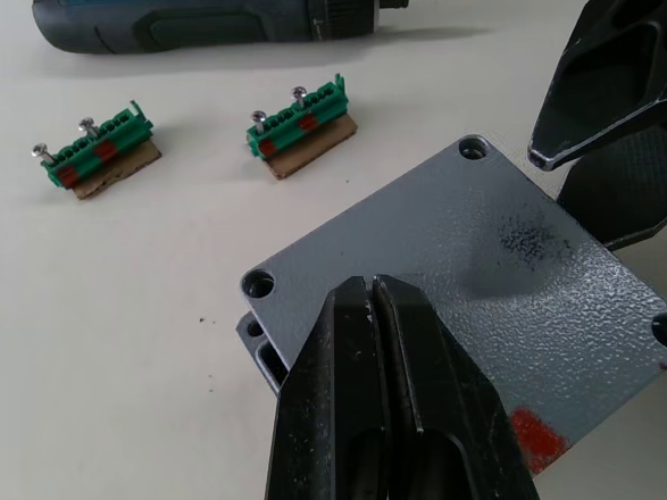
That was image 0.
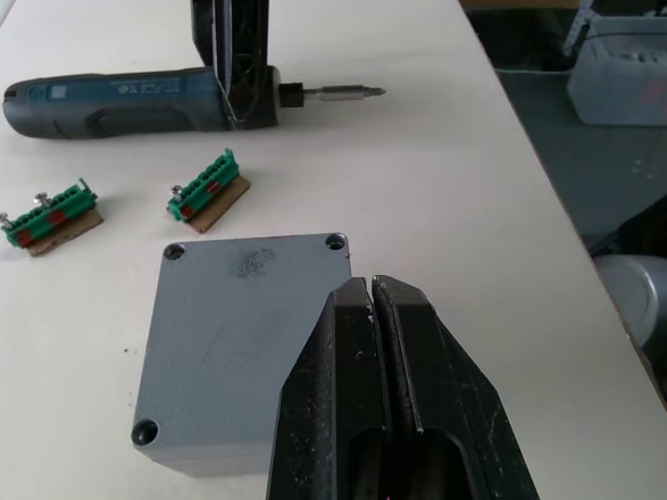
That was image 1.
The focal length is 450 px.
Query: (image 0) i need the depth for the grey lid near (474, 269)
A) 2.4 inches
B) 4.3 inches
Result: B)
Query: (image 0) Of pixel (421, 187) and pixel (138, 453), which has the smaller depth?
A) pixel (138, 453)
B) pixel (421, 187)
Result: B)
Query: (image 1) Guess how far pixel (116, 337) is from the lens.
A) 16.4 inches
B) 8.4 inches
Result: B)
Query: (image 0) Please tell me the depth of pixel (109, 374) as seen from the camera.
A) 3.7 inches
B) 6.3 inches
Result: B)
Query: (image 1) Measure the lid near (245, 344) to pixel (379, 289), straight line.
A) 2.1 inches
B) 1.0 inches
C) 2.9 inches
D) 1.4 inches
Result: C)
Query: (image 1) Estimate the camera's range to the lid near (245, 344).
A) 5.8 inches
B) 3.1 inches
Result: A)
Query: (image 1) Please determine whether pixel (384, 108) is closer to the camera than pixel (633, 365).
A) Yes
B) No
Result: B)
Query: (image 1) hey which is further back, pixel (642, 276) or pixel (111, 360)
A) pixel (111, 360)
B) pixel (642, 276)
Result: B)
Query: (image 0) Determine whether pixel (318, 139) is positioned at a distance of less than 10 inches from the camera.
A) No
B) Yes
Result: B)
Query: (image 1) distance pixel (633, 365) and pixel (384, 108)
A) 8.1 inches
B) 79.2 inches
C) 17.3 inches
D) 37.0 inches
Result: A)
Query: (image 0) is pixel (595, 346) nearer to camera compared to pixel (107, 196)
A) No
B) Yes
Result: B)
